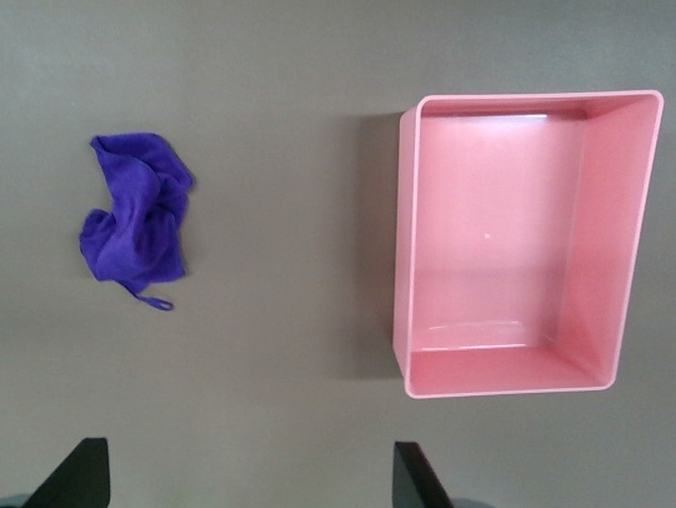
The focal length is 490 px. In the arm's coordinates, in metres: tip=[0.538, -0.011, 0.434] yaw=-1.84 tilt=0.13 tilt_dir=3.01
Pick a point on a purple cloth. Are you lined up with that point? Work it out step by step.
Purple cloth: pixel (130, 242)
Where the gripper would land: (268, 235)
Gap right in the picture ≈ -0.146 m
Gap up in the picture ≈ 0.007 m
Picture right, in the arm's axes = (cos(yaw), sin(yaw)) = (cos(-1.84), sin(-1.84)) = (-0.266, -0.964)
Picture up, in the arm's axes = (-sin(yaw), cos(yaw)) = (0.964, -0.266)
Move = gap right × picture right + gap up × picture up = -0.146 × (-0.266, -0.964) + 0.007 × (0.964, -0.266) = (0.046, 0.139) m
Target = tip + move = (0.538, -0.011) + (0.046, 0.139) = (0.584, 0.128) m
Distance to move = √(0.046² + 0.139²) = 0.146 m
Lined up (within 0.02 m)? 0.146 ≥ 0.02, so no
